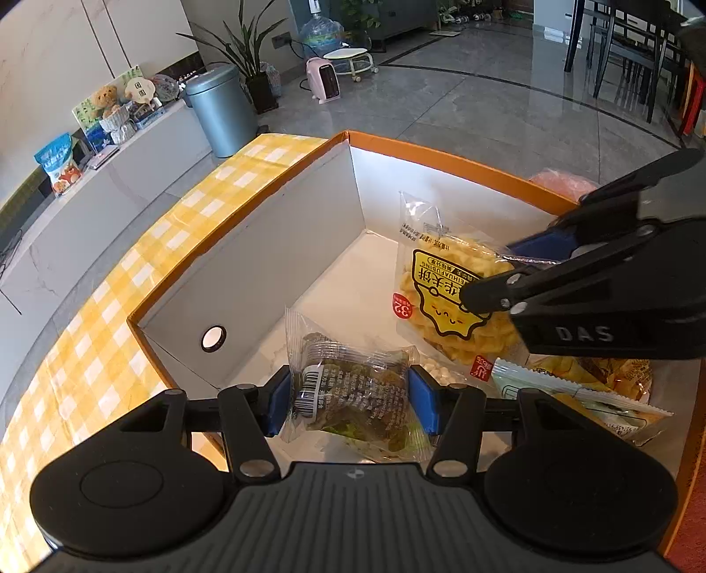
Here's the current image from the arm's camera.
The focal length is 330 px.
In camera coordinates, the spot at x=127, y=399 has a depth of 23.2 cm.
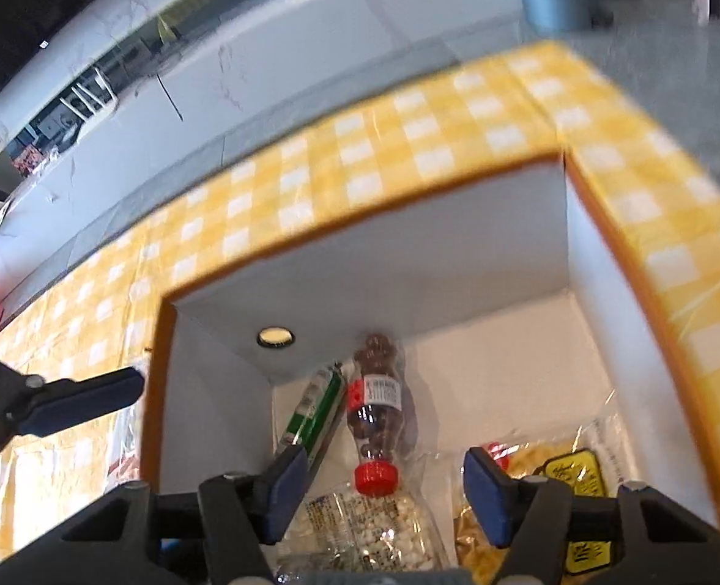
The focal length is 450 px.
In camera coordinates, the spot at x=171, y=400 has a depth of 20.7 cm.
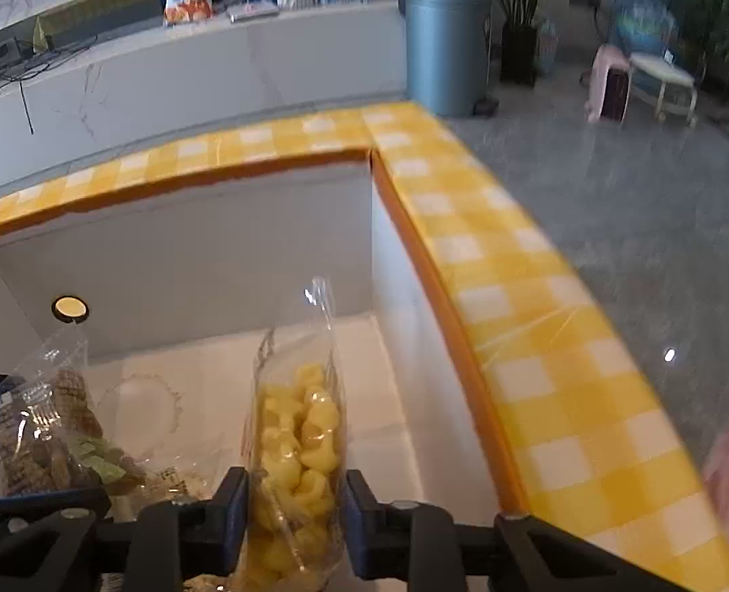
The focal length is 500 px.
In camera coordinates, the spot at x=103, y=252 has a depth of 23.8 cm.
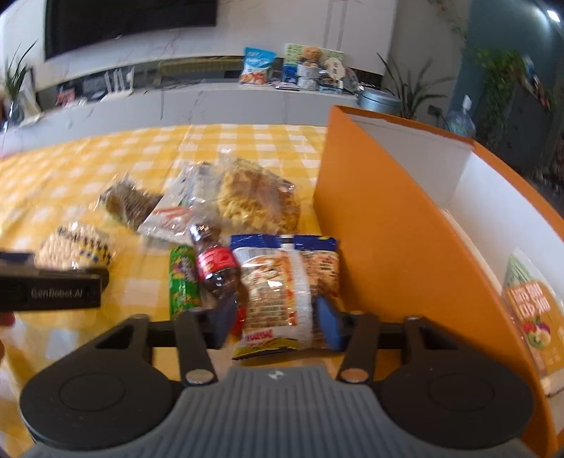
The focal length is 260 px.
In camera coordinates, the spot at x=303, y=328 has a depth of 15.0 cm.
